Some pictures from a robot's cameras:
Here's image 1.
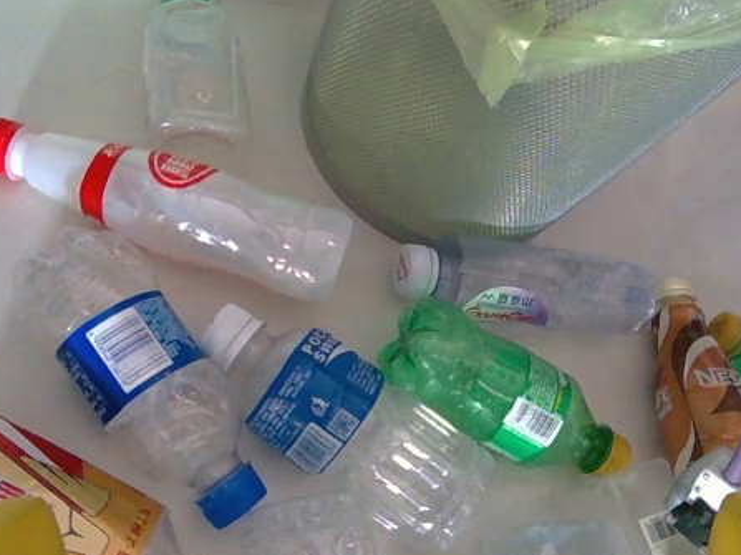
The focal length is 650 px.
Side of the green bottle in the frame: right.
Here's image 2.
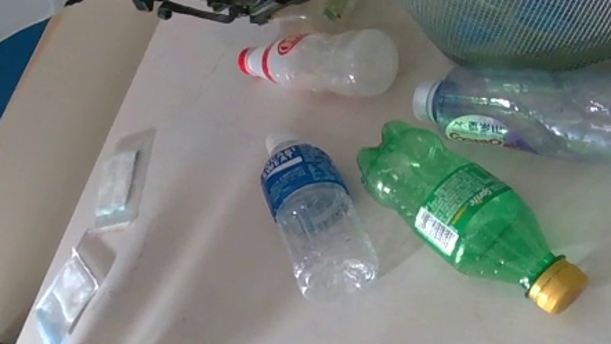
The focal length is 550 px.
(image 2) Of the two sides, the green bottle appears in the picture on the right.
